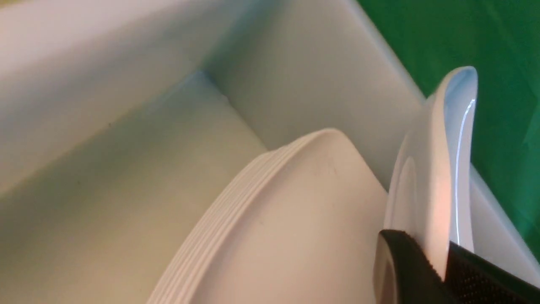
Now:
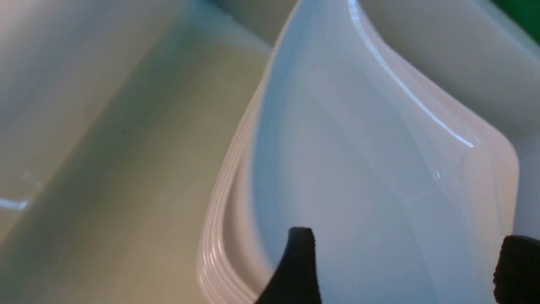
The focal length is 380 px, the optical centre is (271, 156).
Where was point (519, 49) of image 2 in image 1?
[487, 215]
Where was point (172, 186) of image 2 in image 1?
[110, 266]
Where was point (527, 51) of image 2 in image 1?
[493, 220]
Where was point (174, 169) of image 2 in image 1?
[119, 245]
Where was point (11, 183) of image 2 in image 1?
out of view
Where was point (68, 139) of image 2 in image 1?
[7, 181]
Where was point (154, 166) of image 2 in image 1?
[97, 236]
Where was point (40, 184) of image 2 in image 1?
out of view
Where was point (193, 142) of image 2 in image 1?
[150, 218]
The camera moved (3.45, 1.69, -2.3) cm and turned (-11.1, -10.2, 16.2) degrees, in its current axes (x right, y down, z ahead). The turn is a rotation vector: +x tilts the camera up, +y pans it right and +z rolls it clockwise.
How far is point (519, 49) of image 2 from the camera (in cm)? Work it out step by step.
Match in image 1: (487, 215)
Lens distortion: small
Without the rotation = (487, 215) rotated by (11.1, 10.2, -16.2) degrees = (587, 63)
Shift in x = 587 - 519 = 68 px
Pixels from centre = 587 - 271 = 316 px
Depth = (focal length · move right - pixels from centre · move ahead) / shift = (380 · 3.45 - 316 · (-2.3)) / 68 = (1311 - (-726.8)) / 68 = 2037.8 / 68 = 30.0 cm
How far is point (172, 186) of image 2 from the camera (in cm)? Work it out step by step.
Match in image 1: (110, 266)
Lens distortion: small
Without the rotation = (110, 266) rotated by (11.1, 10.2, -16.2) degrees = (213, 214)
Shift in x = 213 - 172 = 41 px
Pixels from centre = 213 - 271 = -58 px
Depth = (focal length · move right - pixels from centre · move ahead) / shift = (380 · 3.45 - (-58) · (-2.3)) / 41 = (1311 - 133.4) / 41 = 1177.6 / 41 = 28.7 cm
